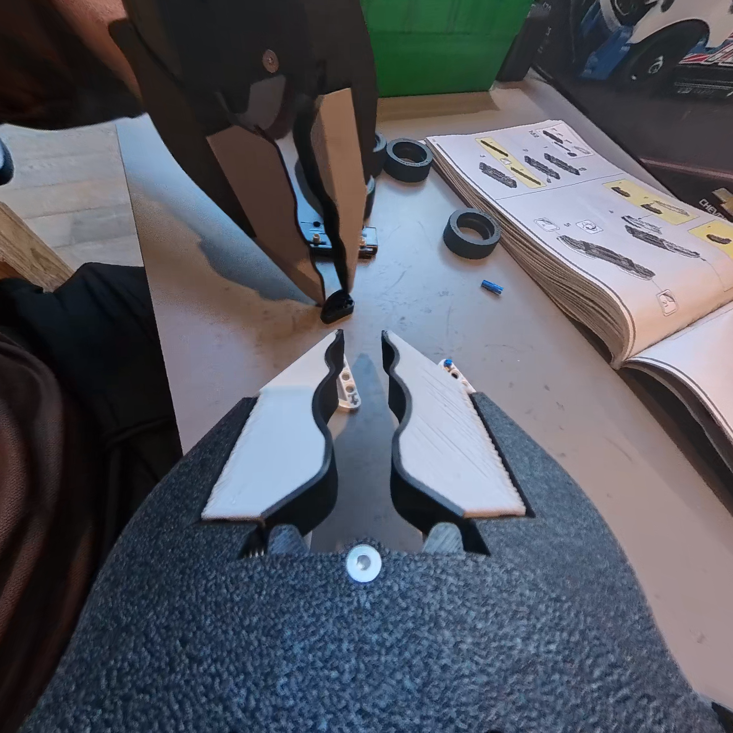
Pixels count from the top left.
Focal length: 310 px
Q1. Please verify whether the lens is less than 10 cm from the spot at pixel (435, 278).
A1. nope

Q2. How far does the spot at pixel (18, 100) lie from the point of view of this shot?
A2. 16.5 cm

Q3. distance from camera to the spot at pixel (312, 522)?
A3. 7.3 cm

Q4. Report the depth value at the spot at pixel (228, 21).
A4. 10.1 cm

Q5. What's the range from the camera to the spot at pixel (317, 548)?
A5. 14.3 cm

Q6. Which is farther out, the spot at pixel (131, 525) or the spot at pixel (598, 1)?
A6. the spot at pixel (598, 1)

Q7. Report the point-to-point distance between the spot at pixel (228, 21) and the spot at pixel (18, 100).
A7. 15.8 cm

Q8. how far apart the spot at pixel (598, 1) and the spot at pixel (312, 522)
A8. 57.6 cm

